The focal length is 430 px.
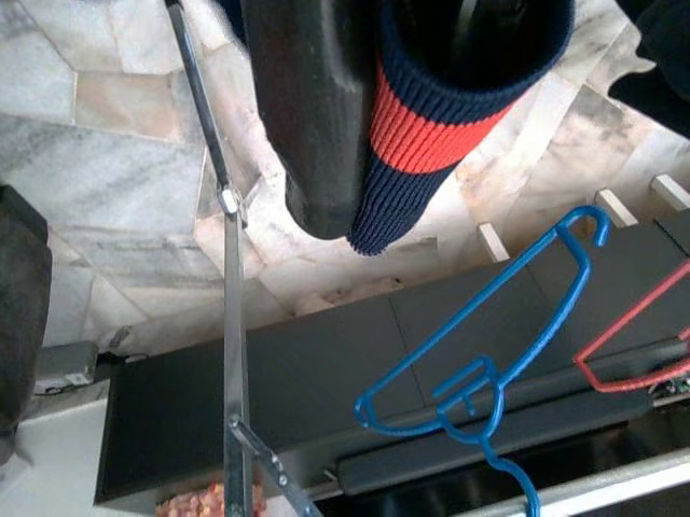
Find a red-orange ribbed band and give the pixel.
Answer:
(425,144)

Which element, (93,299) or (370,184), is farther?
(93,299)

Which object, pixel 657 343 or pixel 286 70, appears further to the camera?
pixel 657 343

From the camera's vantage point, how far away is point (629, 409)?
952 mm

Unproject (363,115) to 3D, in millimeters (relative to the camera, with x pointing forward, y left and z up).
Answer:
(65, -3, 22)

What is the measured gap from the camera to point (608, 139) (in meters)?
1.128

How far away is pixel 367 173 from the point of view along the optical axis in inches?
2.77

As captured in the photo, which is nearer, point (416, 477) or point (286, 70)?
point (286, 70)

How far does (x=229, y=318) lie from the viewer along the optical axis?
0.524 metres

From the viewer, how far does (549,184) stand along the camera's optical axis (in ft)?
3.923

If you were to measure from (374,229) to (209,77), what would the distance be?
0.827 meters

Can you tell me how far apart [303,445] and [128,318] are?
0.674 metres

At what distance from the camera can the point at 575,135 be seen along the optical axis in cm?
108.9

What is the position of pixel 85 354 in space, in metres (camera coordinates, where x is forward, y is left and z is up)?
(1.217, 0.732, -0.263)

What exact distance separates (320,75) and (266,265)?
1150 millimetres

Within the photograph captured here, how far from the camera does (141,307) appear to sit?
1.204 m

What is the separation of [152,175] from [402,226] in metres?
0.938

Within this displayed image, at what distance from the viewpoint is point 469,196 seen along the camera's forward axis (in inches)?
45.73
